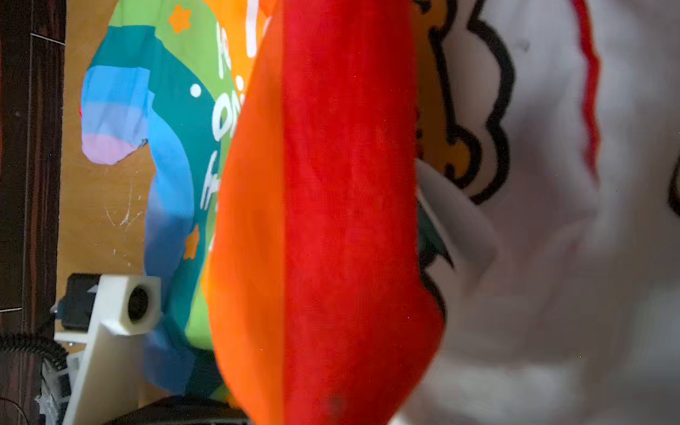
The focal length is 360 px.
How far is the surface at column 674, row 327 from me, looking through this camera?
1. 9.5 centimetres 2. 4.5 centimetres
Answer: 1
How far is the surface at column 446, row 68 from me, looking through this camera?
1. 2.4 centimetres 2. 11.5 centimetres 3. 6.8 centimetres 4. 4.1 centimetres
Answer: 2
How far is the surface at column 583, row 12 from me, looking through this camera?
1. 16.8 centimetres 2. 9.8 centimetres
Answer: 2
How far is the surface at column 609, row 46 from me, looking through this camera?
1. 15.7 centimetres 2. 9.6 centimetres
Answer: 2
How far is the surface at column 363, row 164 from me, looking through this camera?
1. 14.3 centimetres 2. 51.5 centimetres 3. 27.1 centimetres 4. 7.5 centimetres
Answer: 4
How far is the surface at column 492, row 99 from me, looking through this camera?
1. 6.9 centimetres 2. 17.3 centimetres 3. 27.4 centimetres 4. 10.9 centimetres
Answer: 4
